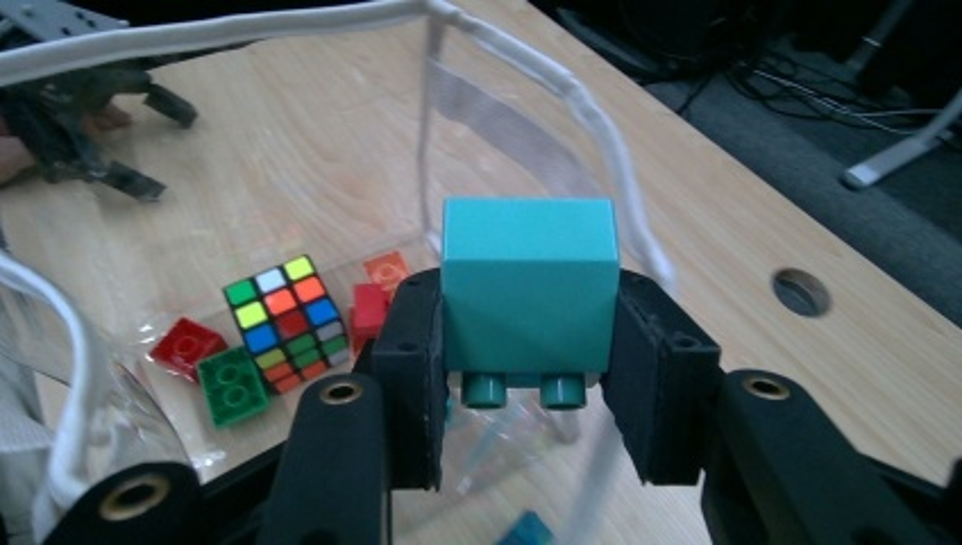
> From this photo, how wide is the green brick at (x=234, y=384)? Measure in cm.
Approx. 3.4 centimeters
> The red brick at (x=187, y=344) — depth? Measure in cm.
Approx. 31.7 centimeters
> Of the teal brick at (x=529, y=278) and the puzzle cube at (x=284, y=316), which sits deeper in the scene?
The puzzle cube
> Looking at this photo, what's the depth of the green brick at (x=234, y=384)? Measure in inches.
Approx. 11.9 inches
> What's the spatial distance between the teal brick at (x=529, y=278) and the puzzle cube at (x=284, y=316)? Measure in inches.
Approx. 9.3 inches
